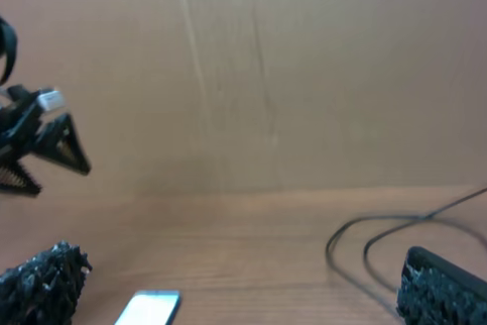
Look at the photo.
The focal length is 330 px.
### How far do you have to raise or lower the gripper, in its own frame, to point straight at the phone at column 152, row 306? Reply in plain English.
The up/down move of the end effector in its own frame that lines it up with the phone at column 152, row 306 is 30.9 centimetres down.

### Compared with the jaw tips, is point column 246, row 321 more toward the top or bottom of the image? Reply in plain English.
Point column 246, row 321 is nearer the bottom of the image than the jaw tips.

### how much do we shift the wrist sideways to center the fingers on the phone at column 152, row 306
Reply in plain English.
The lateral offset of the phone at column 152, row 306 from the gripper fingertips is 12.5 centimetres to the left.

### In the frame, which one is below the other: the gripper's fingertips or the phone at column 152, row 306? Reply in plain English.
In the frame, the phone at column 152, row 306 is below the gripper's fingertips.

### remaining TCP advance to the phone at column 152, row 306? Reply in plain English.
The forward distance from the fingertips along the gripper's axis to the phone at column 152, row 306 is 23.2 centimetres.

